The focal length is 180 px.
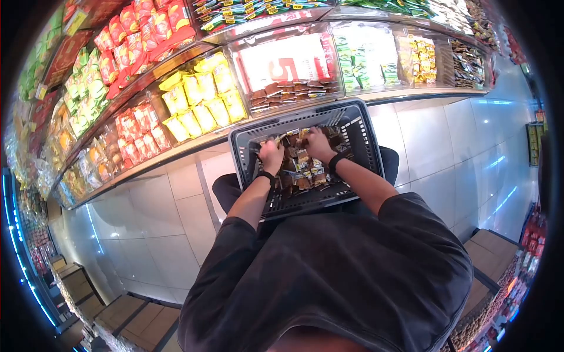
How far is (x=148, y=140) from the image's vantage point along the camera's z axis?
54.7 centimetres

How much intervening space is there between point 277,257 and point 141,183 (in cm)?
141.7

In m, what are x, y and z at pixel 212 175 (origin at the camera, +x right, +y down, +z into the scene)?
(-0.438, -0.003, 1.197)

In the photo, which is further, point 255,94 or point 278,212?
point 278,212

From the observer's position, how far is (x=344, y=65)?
0.490 m

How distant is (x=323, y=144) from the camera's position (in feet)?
1.852

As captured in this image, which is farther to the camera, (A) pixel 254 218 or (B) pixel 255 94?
(B) pixel 255 94

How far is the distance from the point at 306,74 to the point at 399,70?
383 mm

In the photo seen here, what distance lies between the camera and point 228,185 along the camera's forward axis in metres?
0.684

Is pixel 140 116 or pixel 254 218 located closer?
pixel 254 218

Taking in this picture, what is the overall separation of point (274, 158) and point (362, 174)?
0.292 m

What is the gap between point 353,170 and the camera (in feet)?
1.493

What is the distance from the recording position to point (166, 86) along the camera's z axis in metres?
0.477

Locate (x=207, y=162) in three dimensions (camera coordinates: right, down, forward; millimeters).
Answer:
(-474, -93, 1189)

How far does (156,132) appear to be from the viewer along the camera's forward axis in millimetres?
525

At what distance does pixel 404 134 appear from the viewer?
1038 millimetres

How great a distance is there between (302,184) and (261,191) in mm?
252

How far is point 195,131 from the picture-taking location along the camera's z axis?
54.9cm

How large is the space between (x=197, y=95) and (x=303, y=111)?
13.66 inches

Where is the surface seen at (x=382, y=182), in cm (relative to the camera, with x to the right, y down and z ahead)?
(25.4, 1.5, 38.1)

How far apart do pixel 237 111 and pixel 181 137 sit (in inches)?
8.64
